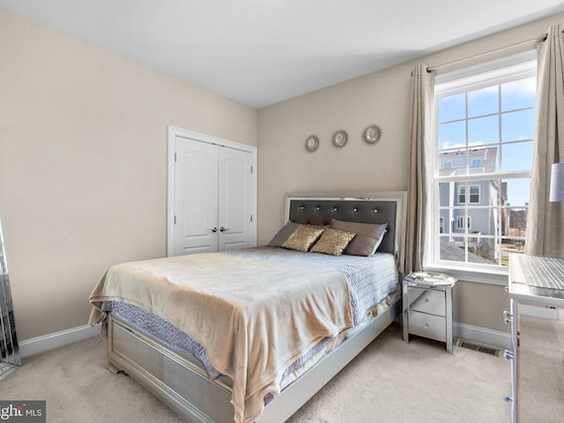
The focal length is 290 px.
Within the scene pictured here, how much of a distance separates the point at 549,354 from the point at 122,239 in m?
3.38

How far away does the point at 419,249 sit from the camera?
2.81 m

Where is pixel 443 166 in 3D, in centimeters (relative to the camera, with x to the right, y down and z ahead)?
(168, -46, 293)

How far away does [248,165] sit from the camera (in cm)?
438

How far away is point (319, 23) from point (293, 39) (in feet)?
1.04

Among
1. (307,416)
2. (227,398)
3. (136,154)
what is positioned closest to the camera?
(227,398)

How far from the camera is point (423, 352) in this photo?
2.42 m

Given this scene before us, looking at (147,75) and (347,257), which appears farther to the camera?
(147,75)

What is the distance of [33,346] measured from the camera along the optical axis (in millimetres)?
2531

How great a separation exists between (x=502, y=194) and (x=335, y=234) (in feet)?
5.19

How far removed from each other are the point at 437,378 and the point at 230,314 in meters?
1.68

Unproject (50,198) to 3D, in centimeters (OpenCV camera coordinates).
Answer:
(-201, -11, 262)

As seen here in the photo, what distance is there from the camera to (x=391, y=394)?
187 cm

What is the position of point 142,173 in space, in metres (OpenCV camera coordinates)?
(-1.51, -0.41, 3.23)

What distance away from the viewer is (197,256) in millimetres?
2659

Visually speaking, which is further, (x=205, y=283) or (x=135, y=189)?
(x=135, y=189)

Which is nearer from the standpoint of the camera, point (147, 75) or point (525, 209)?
point (525, 209)

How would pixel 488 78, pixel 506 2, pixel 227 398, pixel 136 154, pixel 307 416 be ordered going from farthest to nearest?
pixel 136 154 → pixel 488 78 → pixel 506 2 → pixel 307 416 → pixel 227 398

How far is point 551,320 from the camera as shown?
111cm

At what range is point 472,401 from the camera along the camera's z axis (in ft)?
5.85

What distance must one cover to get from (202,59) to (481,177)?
3067 mm

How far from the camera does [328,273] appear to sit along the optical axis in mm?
1981

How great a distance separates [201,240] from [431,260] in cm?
272
